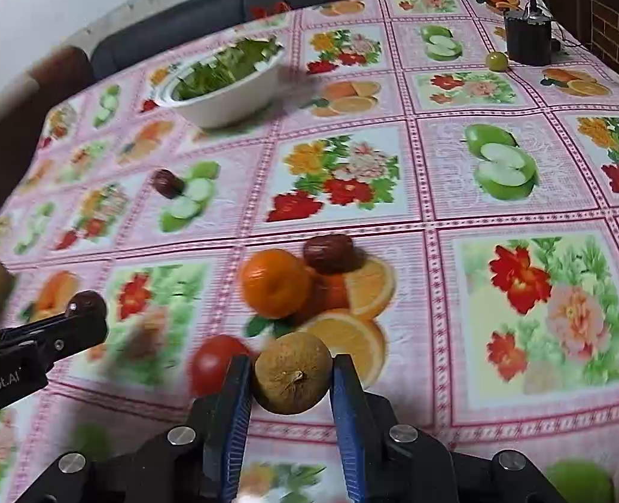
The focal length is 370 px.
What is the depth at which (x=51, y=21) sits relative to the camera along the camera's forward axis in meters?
1.334

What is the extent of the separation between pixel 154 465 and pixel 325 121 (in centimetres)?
30.6

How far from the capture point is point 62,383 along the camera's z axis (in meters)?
0.200

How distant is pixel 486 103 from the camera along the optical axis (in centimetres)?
28.1

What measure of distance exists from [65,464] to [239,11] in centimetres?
153.2

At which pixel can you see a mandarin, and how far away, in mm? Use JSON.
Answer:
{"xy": [275, 282], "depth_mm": 178}

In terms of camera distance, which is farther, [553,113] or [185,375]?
[553,113]

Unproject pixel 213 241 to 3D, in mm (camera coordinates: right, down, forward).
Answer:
(-68, -7, 254)

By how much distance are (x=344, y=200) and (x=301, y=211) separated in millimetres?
30

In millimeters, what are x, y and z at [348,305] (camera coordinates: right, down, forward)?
(21, 28, 191)

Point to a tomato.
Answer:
(218,365)

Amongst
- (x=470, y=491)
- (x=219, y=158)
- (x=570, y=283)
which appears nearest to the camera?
(x=470, y=491)

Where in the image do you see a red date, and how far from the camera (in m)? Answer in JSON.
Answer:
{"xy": [327, 253], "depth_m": 0.202}

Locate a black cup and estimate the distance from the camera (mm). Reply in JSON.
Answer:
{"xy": [526, 36], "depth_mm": 300}

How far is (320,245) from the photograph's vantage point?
0.204m

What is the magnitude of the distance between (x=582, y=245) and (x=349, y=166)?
17.1 centimetres

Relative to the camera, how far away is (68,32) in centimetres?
140.8

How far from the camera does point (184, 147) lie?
1.194 feet

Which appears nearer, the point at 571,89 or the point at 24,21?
the point at 571,89

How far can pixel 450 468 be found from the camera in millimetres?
62

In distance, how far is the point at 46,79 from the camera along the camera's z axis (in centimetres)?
125.4

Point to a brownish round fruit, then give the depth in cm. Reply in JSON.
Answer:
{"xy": [291, 379], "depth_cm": 10.9}
